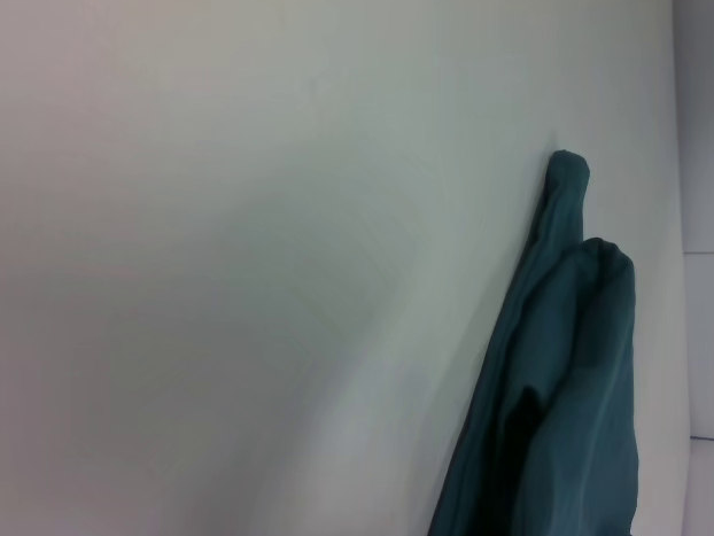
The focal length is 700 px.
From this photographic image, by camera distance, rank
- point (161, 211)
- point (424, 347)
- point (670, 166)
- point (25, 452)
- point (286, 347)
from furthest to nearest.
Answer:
point (670, 166) → point (424, 347) → point (286, 347) → point (161, 211) → point (25, 452)

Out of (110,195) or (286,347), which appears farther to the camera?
(286,347)

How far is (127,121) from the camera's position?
106mm

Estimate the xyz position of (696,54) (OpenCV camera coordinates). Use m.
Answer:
(0.398, -0.251, 0.834)

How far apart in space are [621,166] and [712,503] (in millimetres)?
780

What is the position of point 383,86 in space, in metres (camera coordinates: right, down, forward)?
(0.007, -0.047, 0.181)

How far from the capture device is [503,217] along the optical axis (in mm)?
272

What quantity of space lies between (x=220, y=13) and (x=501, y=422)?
0.560 ft

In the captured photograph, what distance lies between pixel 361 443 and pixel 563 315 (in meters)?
0.145

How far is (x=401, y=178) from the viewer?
7.51 inches

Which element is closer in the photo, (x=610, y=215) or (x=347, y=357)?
(x=347, y=357)

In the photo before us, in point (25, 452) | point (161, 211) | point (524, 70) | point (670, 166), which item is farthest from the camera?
point (670, 166)

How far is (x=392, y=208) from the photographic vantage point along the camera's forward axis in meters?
0.186

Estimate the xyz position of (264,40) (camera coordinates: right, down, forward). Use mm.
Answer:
(-18, -44, 136)

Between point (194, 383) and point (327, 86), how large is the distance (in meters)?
0.074

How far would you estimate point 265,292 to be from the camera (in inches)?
5.37

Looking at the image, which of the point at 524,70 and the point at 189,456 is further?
the point at 524,70

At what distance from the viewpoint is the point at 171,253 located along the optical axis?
11.4 centimetres

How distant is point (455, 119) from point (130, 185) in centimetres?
14.1

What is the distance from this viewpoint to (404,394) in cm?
19.4

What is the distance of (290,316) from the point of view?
14.5cm

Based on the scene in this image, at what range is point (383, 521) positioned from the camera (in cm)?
18.4

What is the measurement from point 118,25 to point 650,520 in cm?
71.6
